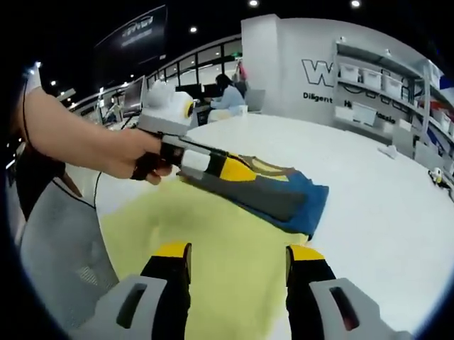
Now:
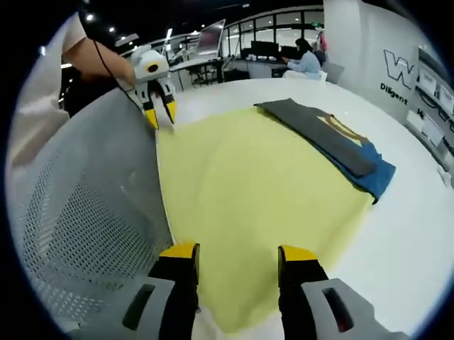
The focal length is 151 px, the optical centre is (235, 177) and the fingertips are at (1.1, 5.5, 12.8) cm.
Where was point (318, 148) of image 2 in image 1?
[240, 205]
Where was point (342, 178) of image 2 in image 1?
[272, 228]
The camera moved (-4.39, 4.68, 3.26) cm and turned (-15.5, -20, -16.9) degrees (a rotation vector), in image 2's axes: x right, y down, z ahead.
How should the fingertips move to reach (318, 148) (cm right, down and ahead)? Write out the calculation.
Same point in image 1: (240, 205)
Lens distortion: too large to triangulate
Estimated depth ≈ 23.7 cm
Right of the camera ≈ 14.8 cm
Down from the camera ≈ -5.2 cm
From the fingertips = (right, down, depth) − fingertips = (14.8, -5.2, 23.7) − (1.1, 5.5, 12.8) = (13.7, -10.7, 10.9) cm
Would closing now pinch that exact spot? no
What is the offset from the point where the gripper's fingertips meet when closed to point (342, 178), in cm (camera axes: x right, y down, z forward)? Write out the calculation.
Same point in image 1: (272, 228)
Lens distortion: too large to triangulate
Estimated depth ≈ 18.7 cm
Right of the camera ≈ 16.4 cm
Down from the camera ≈ 0.2 cm
From the fingertips = (right, down, depth) − fingertips = (16.4, 0.2, 18.7) − (1.1, 5.5, 12.8) = (15.3, -5.3, 5.9) cm
Would closing now pinch that exact spot? no
